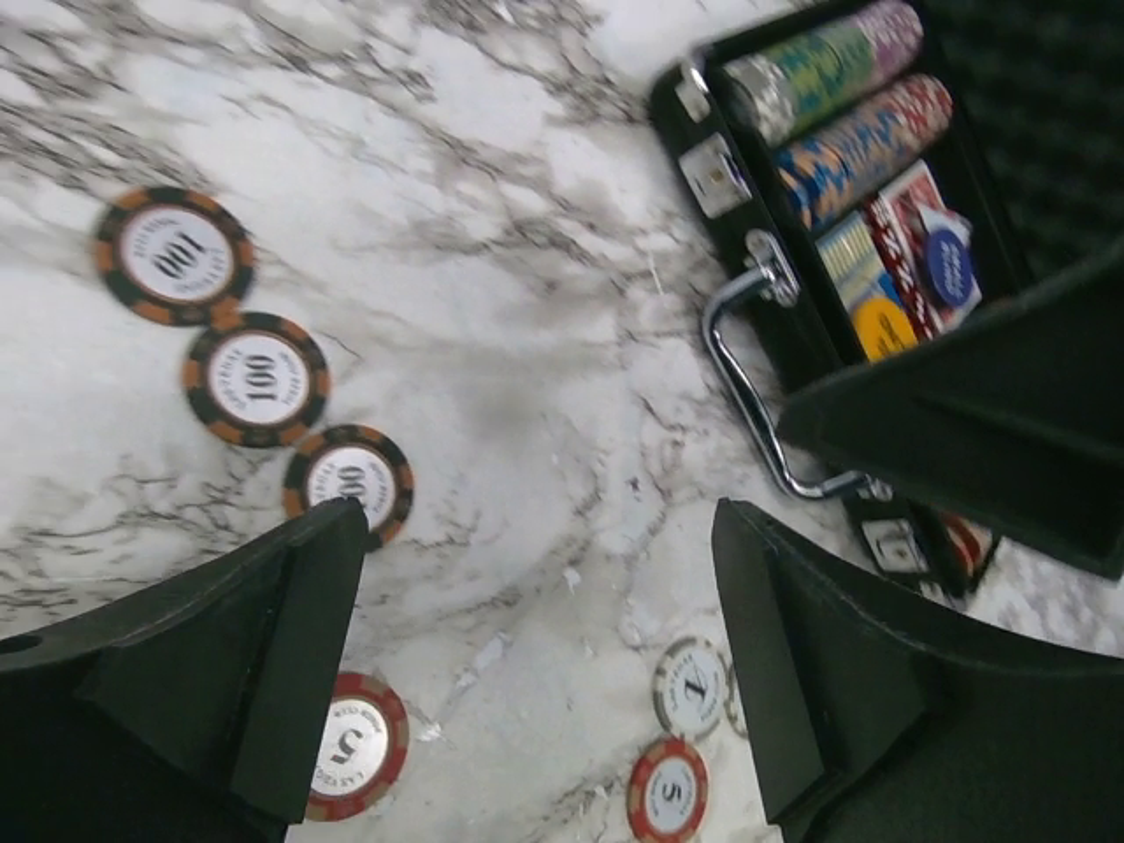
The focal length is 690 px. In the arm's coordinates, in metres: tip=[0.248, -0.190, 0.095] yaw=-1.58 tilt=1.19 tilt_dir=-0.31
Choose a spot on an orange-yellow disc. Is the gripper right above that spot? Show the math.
Orange-yellow disc: at (884, 327)
Going straight down, the gripper lands at: (388, 538)
Error right in the image ≈ 0.223 m
Error up in the image ≈ 0.105 m
Image right, in the arm's axes = (cos(yaw), sin(yaw)) = (cos(-1.58), sin(-1.58)) = (-0.009, -1.000)
Image up, in the arm's axes = (-sin(yaw), cos(yaw)) = (1.000, -0.009)
Move = error right · image right + error up · image up = 0.223 · (-0.009, -1.000) + 0.105 · (1.000, -0.009) = (0.103, -0.224) m
Goal = tip + move = (0.248, -0.190) + (0.103, -0.224) = (0.351, -0.414) m
Length of the move = √(0.103² + (-0.224)²) = 0.247 m
Lined up (within 0.02 m)? 0.247 ≥ 0.02, so no
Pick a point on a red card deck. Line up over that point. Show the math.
Red card deck: at (905, 220)
Going straight down, the gripper lands at: (388, 538)
Error right in the image ≈ 0.276 m
Error up in the image ≈ 0.184 m
Image right, in the arm's axes = (cos(yaw), sin(yaw)) = (cos(-1.58), sin(-1.58)) = (-0.009, -1.000)
Image up, in the arm's axes = (-sin(yaw), cos(yaw)) = (1.000, -0.009)
Move = error right · image right + error up · image up = 0.276 · (-0.009, -1.000) + 0.184 · (1.000, -0.009) = (0.182, -0.278) m
Goal = tip + move = (0.248, -0.190) + (0.182, -0.278) = (0.430, -0.468) m
Length of the move = √(0.182² + (-0.278)²) = 0.332 m
Lined up before the move (within 0.02 m)? 0.332 ≥ 0.02, so no
